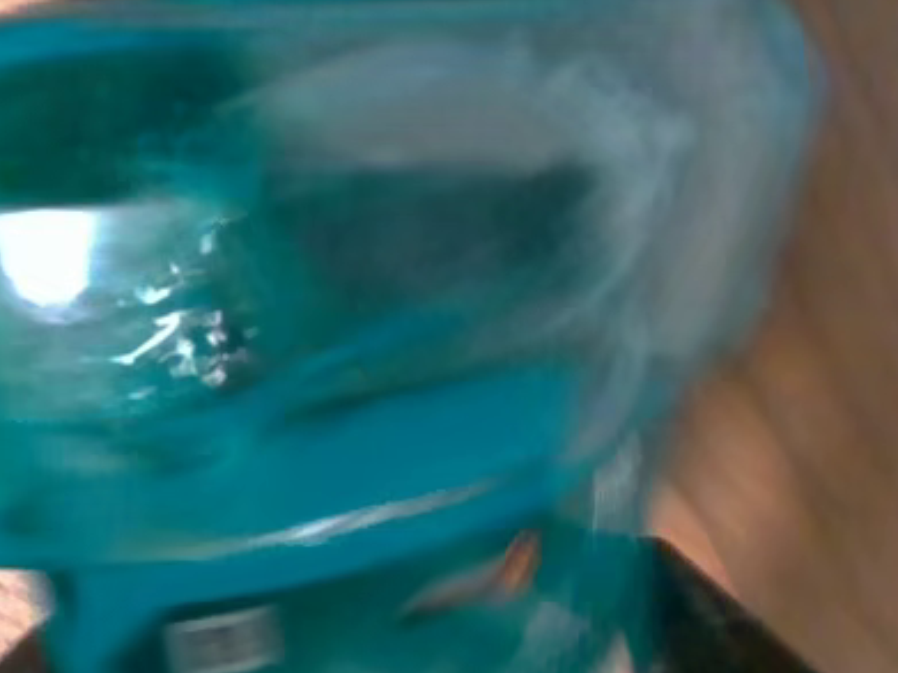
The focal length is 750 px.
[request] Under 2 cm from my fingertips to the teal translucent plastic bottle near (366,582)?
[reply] nope
